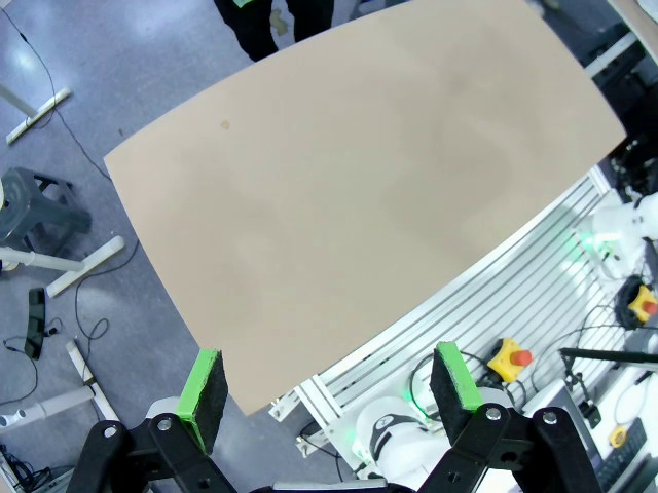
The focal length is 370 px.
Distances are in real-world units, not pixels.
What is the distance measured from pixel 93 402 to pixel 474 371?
5.323 feet

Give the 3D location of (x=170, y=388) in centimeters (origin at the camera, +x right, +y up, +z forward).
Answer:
(-69.1, -59.5, 145.5)

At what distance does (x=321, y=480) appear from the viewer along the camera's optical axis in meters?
1.451

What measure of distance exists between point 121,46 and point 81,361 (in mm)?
1679

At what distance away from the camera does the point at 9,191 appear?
3.638ft

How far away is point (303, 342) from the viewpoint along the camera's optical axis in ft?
2.127

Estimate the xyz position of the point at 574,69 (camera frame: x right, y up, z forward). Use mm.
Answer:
(690, 516, 794)

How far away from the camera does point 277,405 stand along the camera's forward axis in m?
1.389

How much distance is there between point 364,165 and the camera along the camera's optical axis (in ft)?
2.300

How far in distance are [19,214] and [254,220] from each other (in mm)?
1169

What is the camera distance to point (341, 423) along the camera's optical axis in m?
0.756

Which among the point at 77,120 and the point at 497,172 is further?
the point at 77,120

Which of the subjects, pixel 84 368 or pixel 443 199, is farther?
pixel 84 368

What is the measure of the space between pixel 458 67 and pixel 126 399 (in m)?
1.766

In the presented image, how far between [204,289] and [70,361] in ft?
4.410

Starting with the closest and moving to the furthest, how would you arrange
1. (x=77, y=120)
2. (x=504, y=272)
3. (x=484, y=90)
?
(x=484, y=90), (x=504, y=272), (x=77, y=120)

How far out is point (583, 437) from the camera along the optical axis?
0.734 meters

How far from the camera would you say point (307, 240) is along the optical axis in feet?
2.212

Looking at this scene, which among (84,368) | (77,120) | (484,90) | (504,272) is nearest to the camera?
(484,90)

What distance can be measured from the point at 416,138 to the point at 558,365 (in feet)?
2.241

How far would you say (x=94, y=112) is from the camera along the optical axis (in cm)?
158.8

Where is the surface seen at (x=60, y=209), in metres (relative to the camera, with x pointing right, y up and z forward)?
(-1.147, 0.187, 1.298)

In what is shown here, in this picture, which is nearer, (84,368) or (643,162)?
(84,368)
